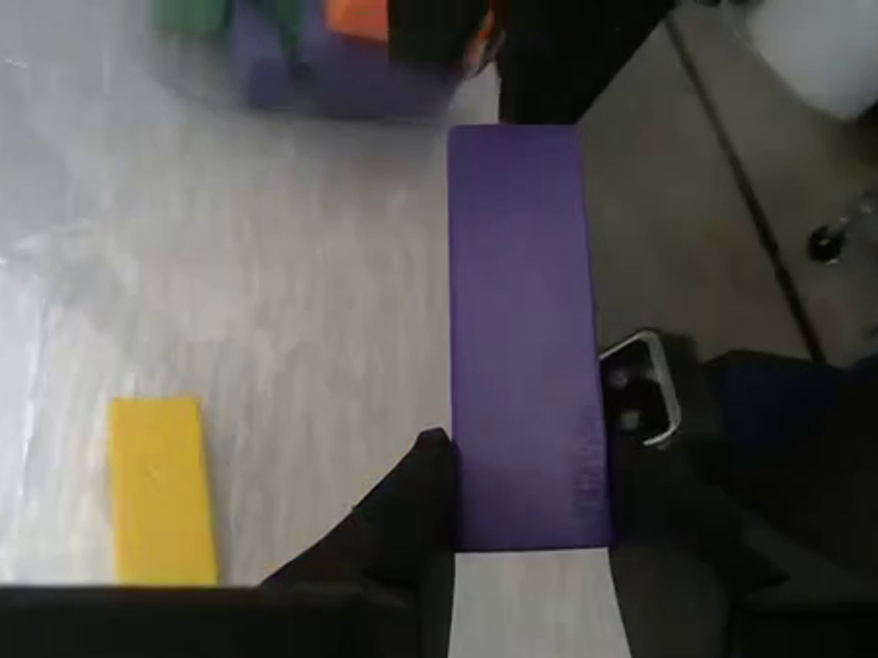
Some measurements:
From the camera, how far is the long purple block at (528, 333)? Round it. About 11 centimetres.
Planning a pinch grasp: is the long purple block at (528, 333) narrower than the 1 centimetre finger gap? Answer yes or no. No.
